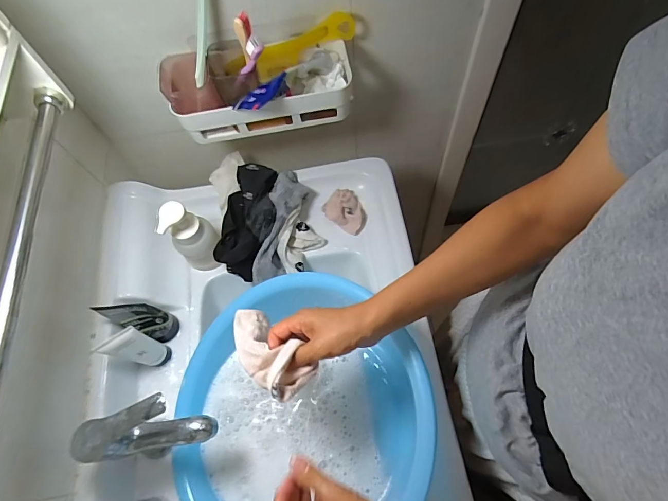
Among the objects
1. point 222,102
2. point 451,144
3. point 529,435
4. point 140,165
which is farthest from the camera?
point 451,144

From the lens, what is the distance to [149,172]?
2.533ft

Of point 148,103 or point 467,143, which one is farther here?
point 467,143

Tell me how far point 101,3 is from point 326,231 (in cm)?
44.0

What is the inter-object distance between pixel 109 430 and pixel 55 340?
22.2 cm

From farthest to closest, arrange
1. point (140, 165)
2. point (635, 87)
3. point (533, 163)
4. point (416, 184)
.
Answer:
point (533, 163), point (416, 184), point (140, 165), point (635, 87)

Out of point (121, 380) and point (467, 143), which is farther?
point (467, 143)

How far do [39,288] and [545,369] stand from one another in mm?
645

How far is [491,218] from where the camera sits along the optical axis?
15.71 inches

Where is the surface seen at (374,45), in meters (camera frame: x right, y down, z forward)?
(0.065, -0.322, 0.616)

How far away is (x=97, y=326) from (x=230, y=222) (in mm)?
247

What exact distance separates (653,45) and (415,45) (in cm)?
42.0

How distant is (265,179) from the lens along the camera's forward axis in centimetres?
66.2

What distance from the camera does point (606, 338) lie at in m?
0.233

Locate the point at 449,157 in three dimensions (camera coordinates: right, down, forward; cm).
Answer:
(26.4, -21.1, 88.4)

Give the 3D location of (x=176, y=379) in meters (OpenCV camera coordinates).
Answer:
(-0.240, 0.198, 0.604)

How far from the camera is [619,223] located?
235mm

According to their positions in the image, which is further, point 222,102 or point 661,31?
point 222,102

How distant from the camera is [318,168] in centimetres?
71.3

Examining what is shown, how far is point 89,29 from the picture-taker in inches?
20.99

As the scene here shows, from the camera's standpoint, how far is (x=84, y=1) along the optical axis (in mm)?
504

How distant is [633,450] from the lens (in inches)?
8.59

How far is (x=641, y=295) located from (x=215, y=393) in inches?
21.82
